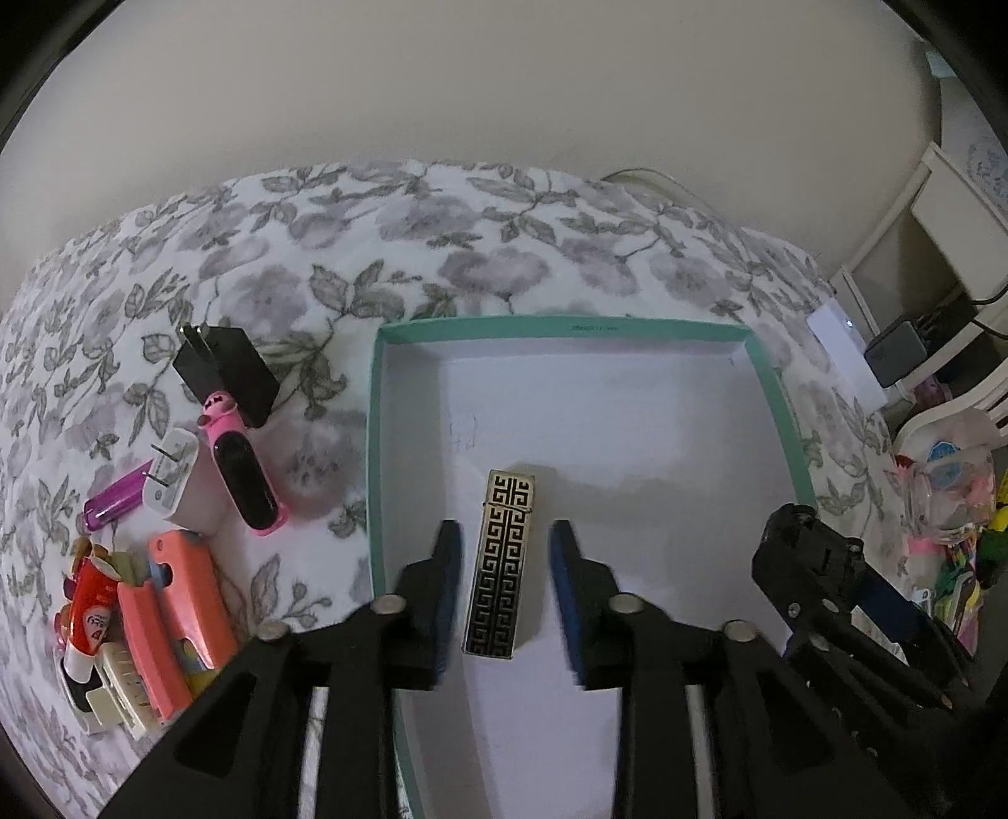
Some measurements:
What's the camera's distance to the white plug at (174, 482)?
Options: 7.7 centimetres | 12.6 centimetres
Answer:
12.6 centimetres
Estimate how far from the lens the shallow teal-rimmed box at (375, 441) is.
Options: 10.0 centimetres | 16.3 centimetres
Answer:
16.3 centimetres
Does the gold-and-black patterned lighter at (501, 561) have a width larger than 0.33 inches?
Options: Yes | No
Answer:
Yes
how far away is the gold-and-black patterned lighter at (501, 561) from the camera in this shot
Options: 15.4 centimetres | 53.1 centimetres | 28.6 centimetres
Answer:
15.4 centimetres
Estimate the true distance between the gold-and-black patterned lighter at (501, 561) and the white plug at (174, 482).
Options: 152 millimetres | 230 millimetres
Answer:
152 millimetres
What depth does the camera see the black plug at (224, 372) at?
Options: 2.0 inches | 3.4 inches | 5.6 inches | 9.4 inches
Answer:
5.6 inches
